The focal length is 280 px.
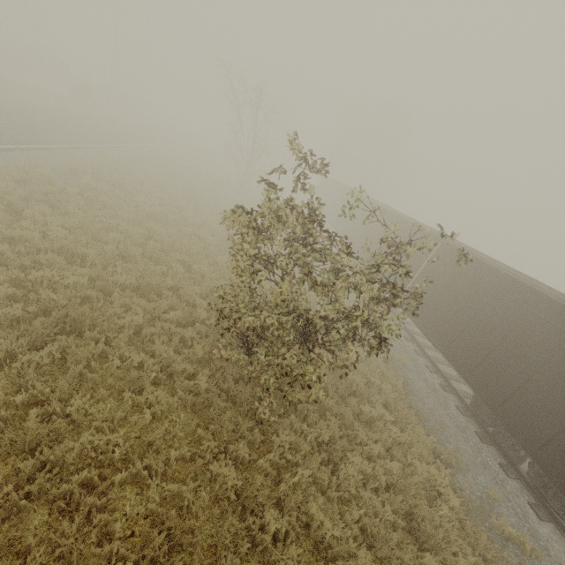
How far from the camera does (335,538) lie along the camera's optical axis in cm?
509

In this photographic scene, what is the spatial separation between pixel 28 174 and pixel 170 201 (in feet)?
20.9

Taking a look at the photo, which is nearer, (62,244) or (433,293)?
(62,244)

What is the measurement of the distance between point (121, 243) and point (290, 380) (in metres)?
8.39

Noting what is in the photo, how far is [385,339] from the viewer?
16.9 feet

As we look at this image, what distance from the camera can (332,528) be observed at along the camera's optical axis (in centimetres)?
511

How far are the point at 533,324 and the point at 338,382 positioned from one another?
239 inches

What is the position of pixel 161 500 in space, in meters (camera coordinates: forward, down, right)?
(4.70, 3.62, -2.02)

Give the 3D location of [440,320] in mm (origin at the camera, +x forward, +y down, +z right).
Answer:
(11625, 1580, 6485)

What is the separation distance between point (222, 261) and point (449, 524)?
35.3 ft

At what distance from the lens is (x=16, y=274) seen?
22.9 feet

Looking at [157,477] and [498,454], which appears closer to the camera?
[157,477]

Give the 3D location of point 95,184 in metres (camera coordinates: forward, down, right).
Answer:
(13.66, -4.76, -9.03)

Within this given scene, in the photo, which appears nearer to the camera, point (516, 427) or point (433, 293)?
point (516, 427)

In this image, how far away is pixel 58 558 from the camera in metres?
3.70

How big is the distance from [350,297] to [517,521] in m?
10.9

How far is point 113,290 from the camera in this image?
8242mm

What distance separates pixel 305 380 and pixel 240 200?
22.3 metres

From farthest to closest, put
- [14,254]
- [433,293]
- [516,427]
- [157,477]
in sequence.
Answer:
[433,293] → [516,427] → [14,254] → [157,477]

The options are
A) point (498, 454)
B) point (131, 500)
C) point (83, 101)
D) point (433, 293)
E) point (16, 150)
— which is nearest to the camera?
point (131, 500)

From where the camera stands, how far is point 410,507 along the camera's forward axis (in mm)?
6484

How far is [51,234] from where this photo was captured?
8.86 metres
